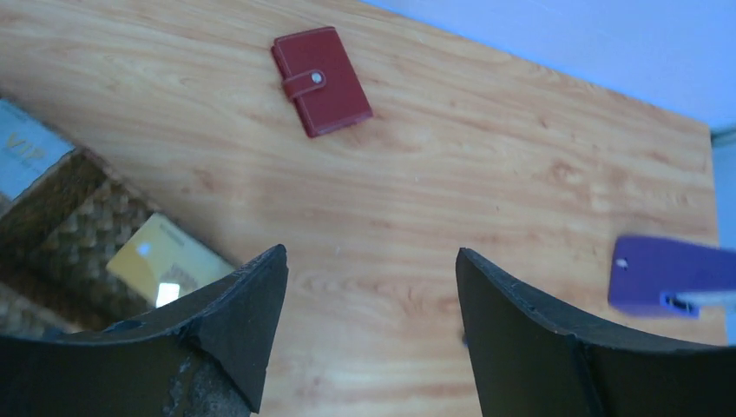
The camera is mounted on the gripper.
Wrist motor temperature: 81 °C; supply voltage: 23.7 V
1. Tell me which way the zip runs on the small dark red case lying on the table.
The small dark red case has no visible zip; it has a strap with a round metal snap.
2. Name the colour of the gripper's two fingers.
The gripper's fingers are black.
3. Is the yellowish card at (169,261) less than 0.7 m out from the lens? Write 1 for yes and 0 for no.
1
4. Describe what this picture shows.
A gripper's two fingers reach over a wooden surface where a small snap-fastened case lies, with a woven container holding card-like items on the left and a flat item partly in view on the right.
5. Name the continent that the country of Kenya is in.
Kenya is in Africa.
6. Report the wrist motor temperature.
The wrist motor temperature is 81 °C.
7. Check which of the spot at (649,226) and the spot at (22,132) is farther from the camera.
The spot at (649,226)
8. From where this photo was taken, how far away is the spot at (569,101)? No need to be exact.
0.55 m
